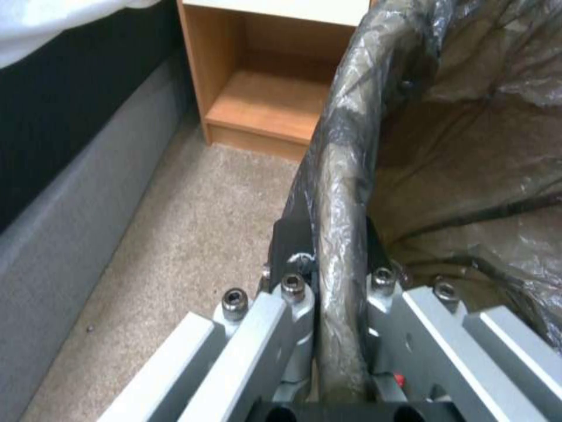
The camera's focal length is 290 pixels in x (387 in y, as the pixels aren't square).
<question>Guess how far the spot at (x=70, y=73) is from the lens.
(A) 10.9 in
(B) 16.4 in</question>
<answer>(B) 16.4 in</answer>
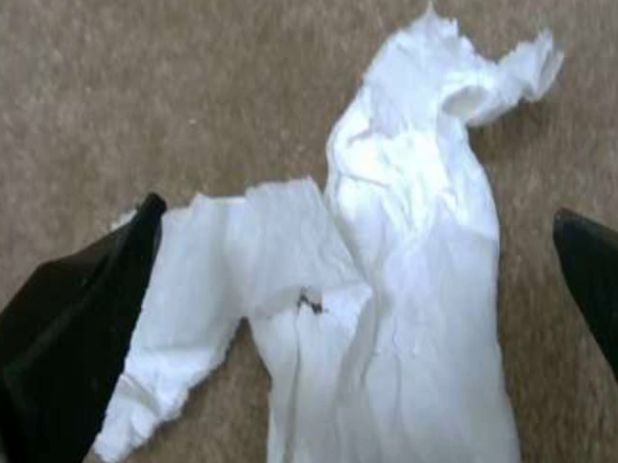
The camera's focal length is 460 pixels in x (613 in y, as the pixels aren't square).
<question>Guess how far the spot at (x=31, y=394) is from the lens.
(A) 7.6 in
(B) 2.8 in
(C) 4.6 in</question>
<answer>(B) 2.8 in</answer>
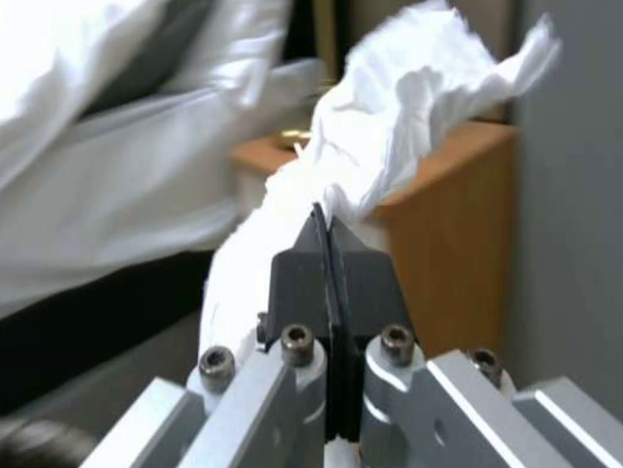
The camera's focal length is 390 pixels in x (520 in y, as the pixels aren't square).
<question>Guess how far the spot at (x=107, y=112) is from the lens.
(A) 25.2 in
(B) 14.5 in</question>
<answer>(A) 25.2 in</answer>
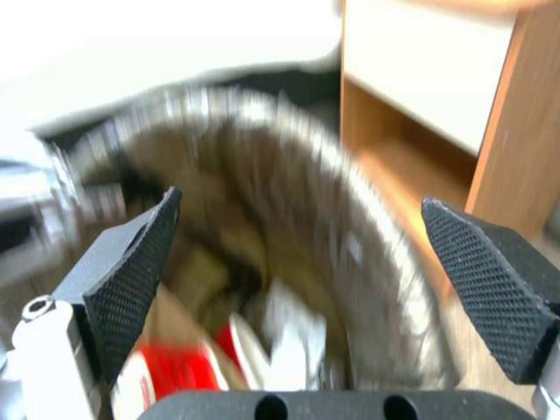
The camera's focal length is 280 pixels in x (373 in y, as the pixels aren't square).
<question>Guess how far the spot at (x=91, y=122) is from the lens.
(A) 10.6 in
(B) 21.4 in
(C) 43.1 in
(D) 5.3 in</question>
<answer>(B) 21.4 in</answer>
